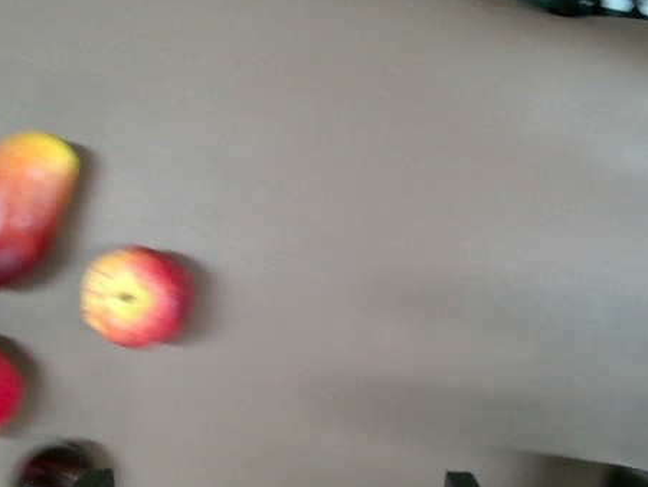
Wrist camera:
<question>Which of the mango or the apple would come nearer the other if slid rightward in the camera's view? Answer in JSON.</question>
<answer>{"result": "the mango"}</answer>
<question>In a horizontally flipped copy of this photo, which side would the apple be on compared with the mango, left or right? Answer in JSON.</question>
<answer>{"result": "left"}</answer>
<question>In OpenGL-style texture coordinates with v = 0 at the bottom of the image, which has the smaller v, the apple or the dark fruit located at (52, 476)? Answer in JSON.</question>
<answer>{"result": "the dark fruit"}</answer>
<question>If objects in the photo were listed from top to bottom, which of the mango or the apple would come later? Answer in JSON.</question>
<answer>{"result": "the apple"}</answer>
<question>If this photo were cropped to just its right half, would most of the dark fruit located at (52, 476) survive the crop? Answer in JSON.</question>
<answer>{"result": "no"}</answer>
